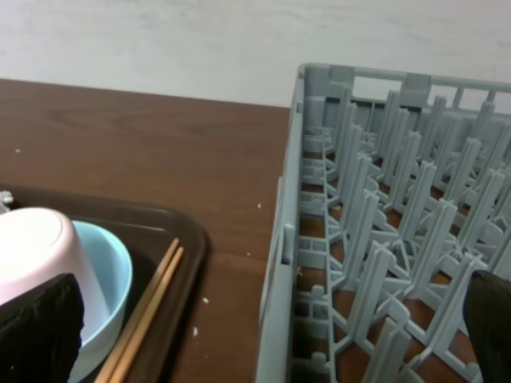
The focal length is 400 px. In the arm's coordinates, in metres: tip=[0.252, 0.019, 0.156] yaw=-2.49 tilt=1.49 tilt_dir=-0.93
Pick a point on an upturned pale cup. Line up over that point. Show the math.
Upturned pale cup: pixel (12, 254)
Spot straight below the gripper: below the picture
Gap right in the picture ~ -0.129 m
Gap up in the picture ~ 0.090 m
Picture right, in the arm's axes = (cos(yaw), sin(yaw)) = (cos(-2.49), sin(-2.49)) = (-0.795, -0.606)
Picture up, in the arm's axes = (-sin(yaw), cos(yaw)) = (0.606, -0.795)
Move = gap right * picture right + gap up * picture up = -0.129 * (-0.795, -0.606) + 0.090 * (0.606, -0.795) = (0.157, 0.007) m
New position = tip + move = (0.252, 0.019) + (0.157, 0.007) = (0.409, 0.026) m
Distance to move = sqrt(0.157**2 + 0.007**2) = 0.157 m
Lined up to begin with (within 0.02 m)? 0.157 >= 0.02, so no
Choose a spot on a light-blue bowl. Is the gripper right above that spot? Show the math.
Light-blue bowl: pixel (110, 274)
Spot straight below the gripper: below the picture
Gap right in the picture ~ -0.100 m
Gap up in the picture ~ 0.130 m
Picture right, in the arm's axes = (cos(yaw), sin(yaw)) = (cos(-2.49), sin(-2.49)) = (-0.795, -0.606)
Picture up, in the arm's axes = (-sin(yaw), cos(yaw)) = (0.606, -0.795)
Move = gap right * picture right + gap up * picture up = -0.100 * (-0.795, -0.606) + 0.130 * (0.606, -0.795) = (0.158, -0.043) m
New position = tip + move = (0.252, 0.019) + (0.158, -0.043) = (0.410, -0.024) m
Distance to move = sqrt(0.158**2 + (-0.043)**2) = 0.164 m
Lined up (within 0.02 m)? 0.164 >= 0.02, so no
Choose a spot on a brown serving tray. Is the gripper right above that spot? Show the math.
Brown serving tray: pixel (194, 243)
Spot straight below the gripper: below the picture
Gap right in the picture ~ -0.055 m
Gap up in the picture ~ 0.202 m
Picture right, in the arm's axes = (cos(yaw), sin(yaw)) = (cos(-2.49), sin(-2.49)) = (-0.795, -0.606)
Picture up, in the arm's axes = (-sin(yaw), cos(yaw)) = (0.606, -0.795)
Move = gap right * picture right + gap up * picture up = -0.055 * (-0.795, -0.606) + 0.202 * (0.606, -0.795) = (0.166, -0.127) m
New position = tip + move = (0.252, 0.019) + (0.166, -0.127) = (0.418, -0.108) m
Distance to move = sqrt(0.166**2 + (-0.127)**2) = 0.209 m
Lined up (within 0.02 m)? 0.209 >= 0.02, so no
